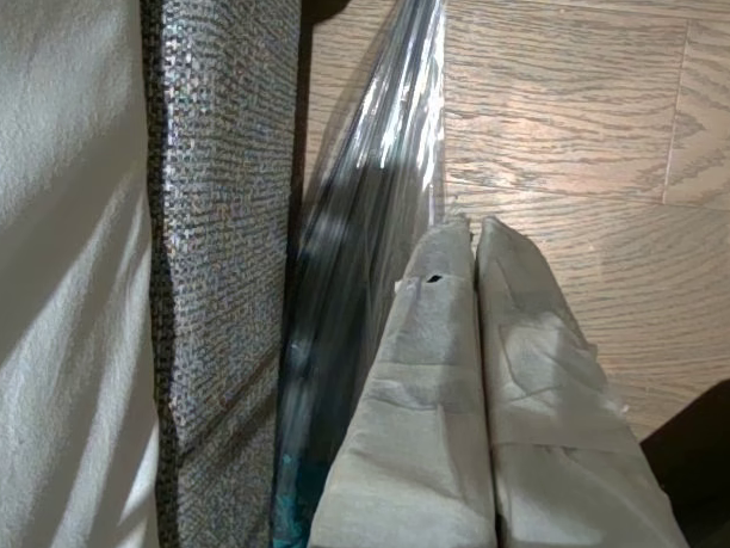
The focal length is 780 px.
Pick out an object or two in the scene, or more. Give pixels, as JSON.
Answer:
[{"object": "folded clear umbrella", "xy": [398, 117]}]

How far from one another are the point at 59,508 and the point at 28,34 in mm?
111

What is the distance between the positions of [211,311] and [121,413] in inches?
3.23

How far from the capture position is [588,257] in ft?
1.859

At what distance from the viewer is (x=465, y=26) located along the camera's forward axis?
21.56 inches

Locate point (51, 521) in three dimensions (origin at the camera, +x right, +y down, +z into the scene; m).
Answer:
(-0.075, 0.059, 0.187)

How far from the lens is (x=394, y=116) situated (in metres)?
0.546

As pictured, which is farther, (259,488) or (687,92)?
(687,92)

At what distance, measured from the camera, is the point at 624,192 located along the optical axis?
0.557 metres

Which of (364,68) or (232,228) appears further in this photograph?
(364,68)

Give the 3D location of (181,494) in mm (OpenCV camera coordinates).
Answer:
(-69, 84, 293)

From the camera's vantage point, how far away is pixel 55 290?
0.188m

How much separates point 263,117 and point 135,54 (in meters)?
0.136

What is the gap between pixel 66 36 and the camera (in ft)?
0.615

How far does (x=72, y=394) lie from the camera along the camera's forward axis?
0.639 ft

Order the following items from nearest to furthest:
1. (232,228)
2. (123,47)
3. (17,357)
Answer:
(17,357) → (123,47) → (232,228)

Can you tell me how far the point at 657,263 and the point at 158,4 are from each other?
42.7 centimetres

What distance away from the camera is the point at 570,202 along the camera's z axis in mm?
561
